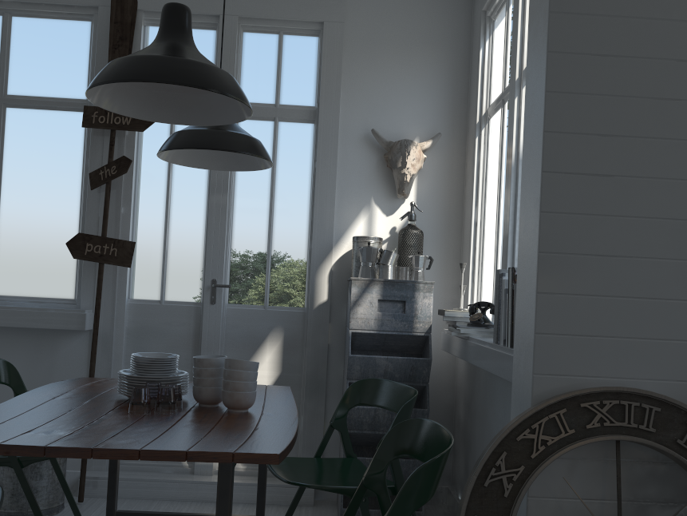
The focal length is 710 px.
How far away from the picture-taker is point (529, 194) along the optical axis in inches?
108

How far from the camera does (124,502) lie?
456 cm

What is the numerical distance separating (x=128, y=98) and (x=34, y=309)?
2.24m

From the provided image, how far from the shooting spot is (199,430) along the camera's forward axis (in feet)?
8.01

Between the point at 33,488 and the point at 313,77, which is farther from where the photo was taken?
the point at 313,77

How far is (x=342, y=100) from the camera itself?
4.97 metres

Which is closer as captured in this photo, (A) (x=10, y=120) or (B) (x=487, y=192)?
(B) (x=487, y=192)

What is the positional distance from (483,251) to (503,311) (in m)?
1.40

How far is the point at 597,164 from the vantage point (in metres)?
2.61

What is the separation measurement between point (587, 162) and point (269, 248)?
2.75 m

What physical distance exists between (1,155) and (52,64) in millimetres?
725

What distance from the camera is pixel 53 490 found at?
423cm

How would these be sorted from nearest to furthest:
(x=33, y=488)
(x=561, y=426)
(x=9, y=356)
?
(x=561, y=426) < (x=33, y=488) < (x=9, y=356)

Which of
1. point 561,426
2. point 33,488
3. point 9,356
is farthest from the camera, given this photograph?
point 9,356

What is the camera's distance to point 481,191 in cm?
458

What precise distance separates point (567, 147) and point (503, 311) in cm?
87

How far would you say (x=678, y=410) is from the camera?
98.2 inches

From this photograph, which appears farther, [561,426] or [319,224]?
[319,224]

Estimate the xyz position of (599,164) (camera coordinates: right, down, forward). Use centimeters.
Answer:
(94, -34, 261)

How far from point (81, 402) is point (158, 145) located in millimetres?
2515

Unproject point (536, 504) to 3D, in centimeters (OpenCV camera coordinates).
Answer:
(70, 89, 254)

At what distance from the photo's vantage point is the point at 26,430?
2.31 metres

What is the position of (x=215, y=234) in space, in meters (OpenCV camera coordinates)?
(-0.88, -0.16, 4.88)
